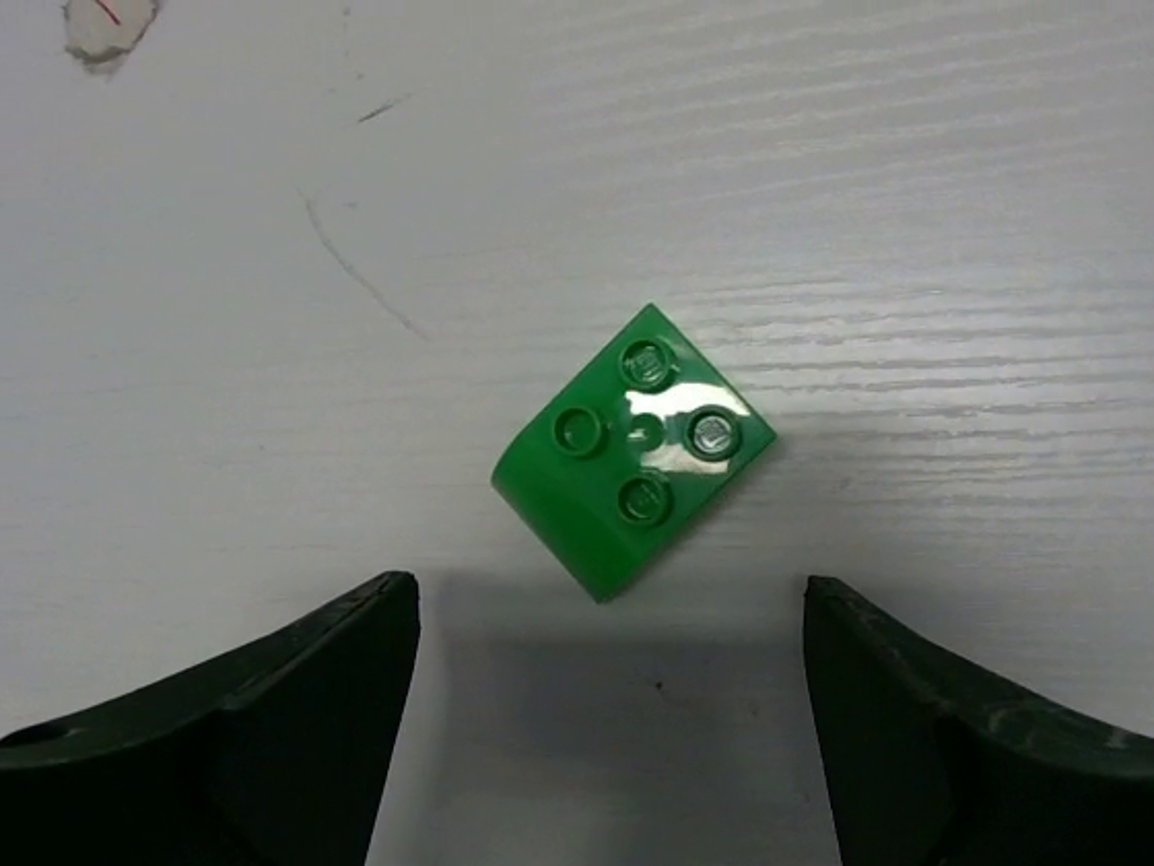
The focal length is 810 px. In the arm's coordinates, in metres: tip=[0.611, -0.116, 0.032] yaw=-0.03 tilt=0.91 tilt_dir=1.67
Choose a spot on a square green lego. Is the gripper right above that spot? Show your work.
Square green lego: pixel (643, 438)
Where the gripper would land: (606, 593)
Gap right in the picture: about 0.007 m
Gap up in the picture: about 0.028 m
Picture right, in the arm's axes = (cos(yaw), sin(yaw)) = (cos(-0.03), sin(-0.03)) = (1.000, -0.030)
Picture up, in the arm's axes = (-sin(yaw), cos(yaw)) = (0.030, 1.000)
Move = gap right * picture right + gap up * picture up = 0.007 * (1.000, -0.030) + 0.028 * (0.030, 1.000) = (0.008, 0.028) m
New position = tip + move = (0.611, -0.116) + (0.008, 0.028) = (0.619, -0.088) m
Distance to move = sqrt(0.008^2 + 0.028^2) = 0.029 m
Lined up (within 0.02 m)? 0.029 >= 0.02, so no
